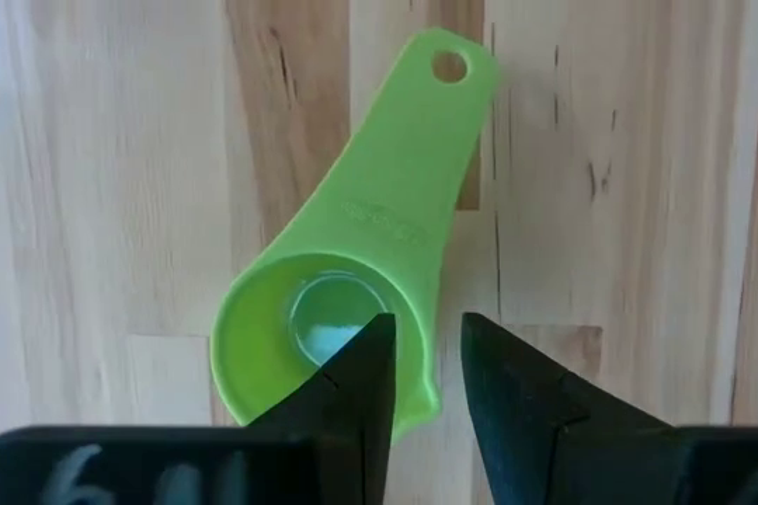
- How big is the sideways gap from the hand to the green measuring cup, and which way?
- Left 22mm
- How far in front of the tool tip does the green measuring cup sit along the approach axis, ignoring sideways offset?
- 29mm
